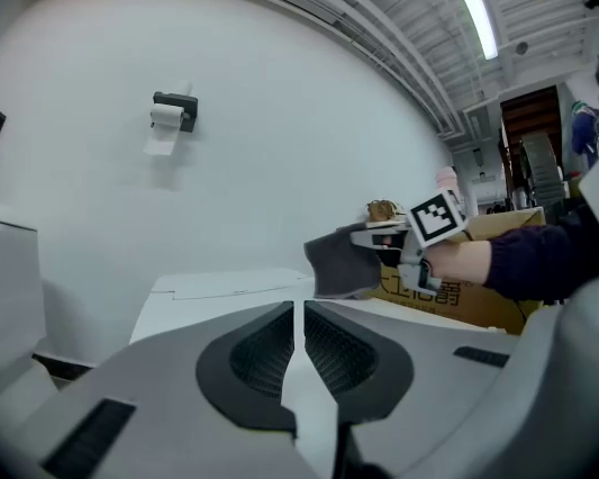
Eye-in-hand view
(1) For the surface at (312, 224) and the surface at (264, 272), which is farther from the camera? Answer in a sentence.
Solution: Of the surface at (312, 224) and the surface at (264, 272), the one with the larger depth is the surface at (312, 224).
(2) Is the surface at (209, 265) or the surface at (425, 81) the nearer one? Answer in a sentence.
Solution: Comparing the surface at (209, 265) and the surface at (425, 81), the smaller distance from the camera belongs to the surface at (209, 265).
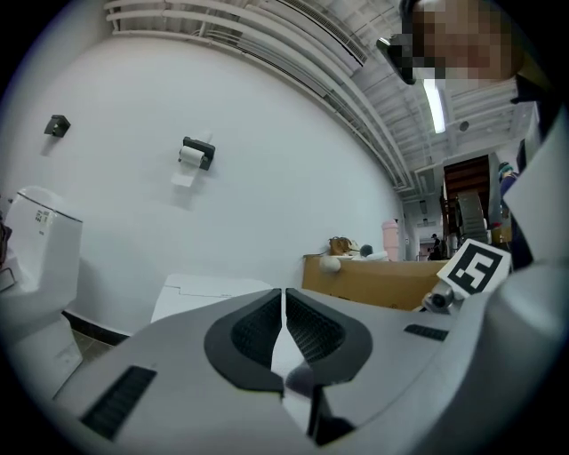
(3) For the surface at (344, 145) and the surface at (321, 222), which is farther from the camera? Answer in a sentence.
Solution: Of the surface at (344, 145) and the surface at (321, 222), the one with the larger depth is the surface at (344, 145).
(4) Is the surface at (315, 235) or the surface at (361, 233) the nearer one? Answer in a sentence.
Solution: Comparing the surface at (315, 235) and the surface at (361, 233), the smaller distance from the camera belongs to the surface at (315, 235).
